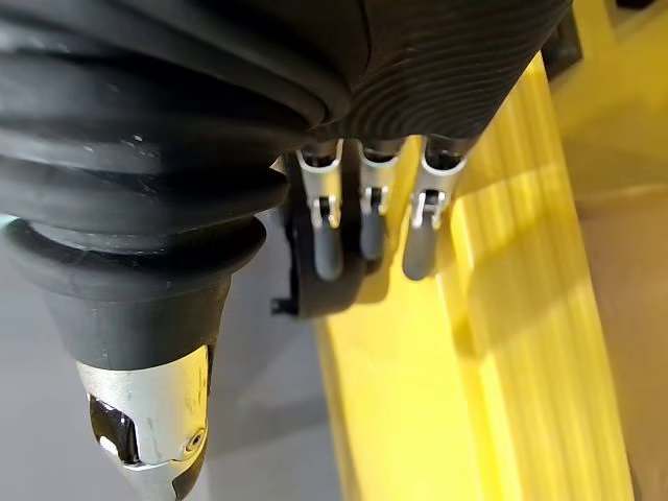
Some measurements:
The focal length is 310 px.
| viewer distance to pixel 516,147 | 0.14 metres |
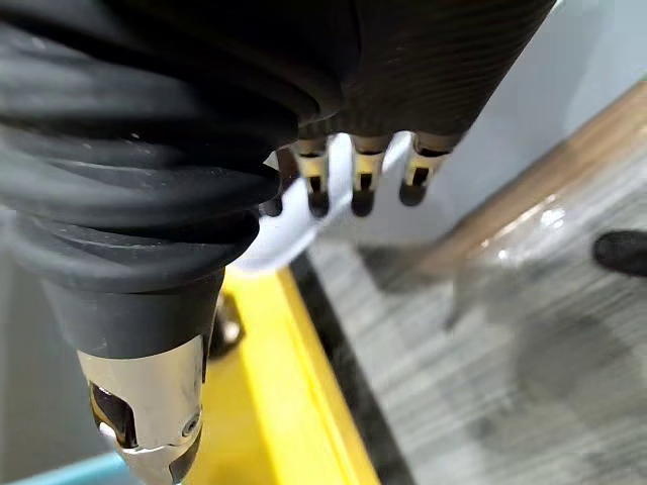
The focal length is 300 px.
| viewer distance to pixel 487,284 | 0.56 metres |
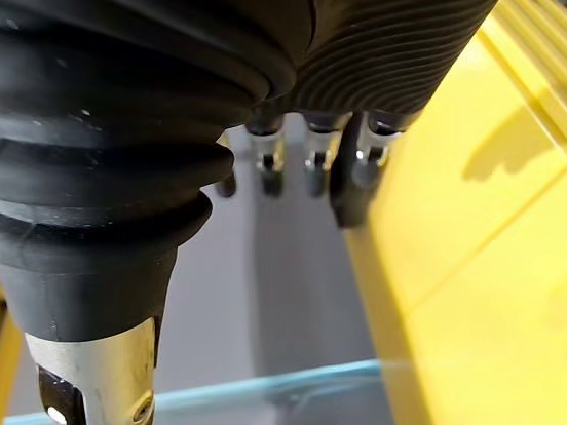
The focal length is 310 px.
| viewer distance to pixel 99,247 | 0.06 metres |
